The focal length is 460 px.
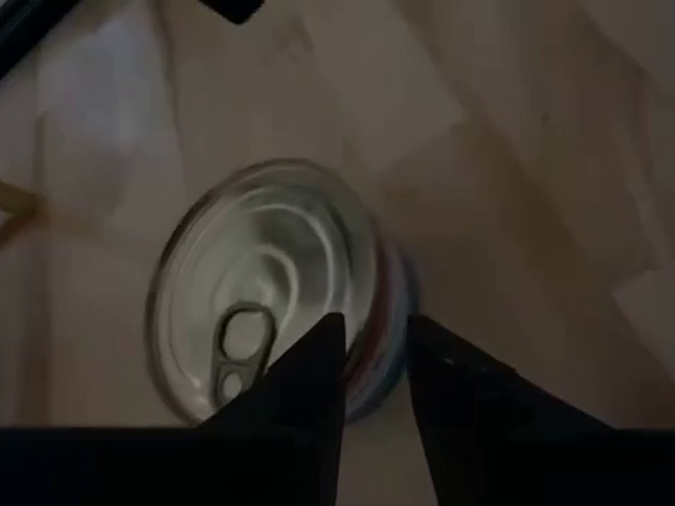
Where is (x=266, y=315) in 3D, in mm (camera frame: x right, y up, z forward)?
(-20, -18, 129)

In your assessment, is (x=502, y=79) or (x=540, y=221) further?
(x=502, y=79)

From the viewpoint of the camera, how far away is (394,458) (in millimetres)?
140

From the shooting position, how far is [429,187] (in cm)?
16.6

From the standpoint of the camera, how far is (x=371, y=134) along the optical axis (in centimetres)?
18.8

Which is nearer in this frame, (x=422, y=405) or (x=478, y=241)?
(x=422, y=405)

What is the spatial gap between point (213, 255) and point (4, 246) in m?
0.264

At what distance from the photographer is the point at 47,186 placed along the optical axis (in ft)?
1.050

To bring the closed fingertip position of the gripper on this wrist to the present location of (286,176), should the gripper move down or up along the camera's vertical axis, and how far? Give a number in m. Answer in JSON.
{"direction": "up", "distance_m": 0.043}

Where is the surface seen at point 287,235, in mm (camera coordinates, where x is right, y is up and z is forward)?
(-14, 5, 133)

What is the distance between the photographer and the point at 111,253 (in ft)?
0.830

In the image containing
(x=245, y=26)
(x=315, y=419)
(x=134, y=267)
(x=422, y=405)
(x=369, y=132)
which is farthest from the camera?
(x=245, y=26)

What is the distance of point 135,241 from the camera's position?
245 millimetres

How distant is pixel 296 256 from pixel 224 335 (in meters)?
0.032

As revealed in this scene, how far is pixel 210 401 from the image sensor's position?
12.9 centimetres

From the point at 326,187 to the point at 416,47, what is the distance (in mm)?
97

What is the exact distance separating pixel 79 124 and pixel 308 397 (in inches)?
13.33

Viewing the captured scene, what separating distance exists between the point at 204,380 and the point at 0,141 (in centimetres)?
38.6

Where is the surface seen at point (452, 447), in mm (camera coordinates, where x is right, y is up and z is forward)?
(19, -33, 77)

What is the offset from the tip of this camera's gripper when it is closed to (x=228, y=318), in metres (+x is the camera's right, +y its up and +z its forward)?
(-0.044, 0.001, 0.026)

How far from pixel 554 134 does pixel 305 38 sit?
138 millimetres

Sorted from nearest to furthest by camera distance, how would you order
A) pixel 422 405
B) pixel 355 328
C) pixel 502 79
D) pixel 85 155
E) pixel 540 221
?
pixel 422 405 → pixel 355 328 → pixel 540 221 → pixel 502 79 → pixel 85 155

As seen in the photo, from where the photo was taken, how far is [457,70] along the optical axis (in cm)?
17.7

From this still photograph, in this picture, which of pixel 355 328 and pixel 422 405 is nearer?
pixel 422 405

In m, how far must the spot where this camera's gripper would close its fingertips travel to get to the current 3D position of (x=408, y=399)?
0.045

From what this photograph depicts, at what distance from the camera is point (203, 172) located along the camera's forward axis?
236mm

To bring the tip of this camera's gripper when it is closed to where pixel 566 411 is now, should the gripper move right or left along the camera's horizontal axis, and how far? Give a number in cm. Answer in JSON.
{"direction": "right", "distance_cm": 2.1}
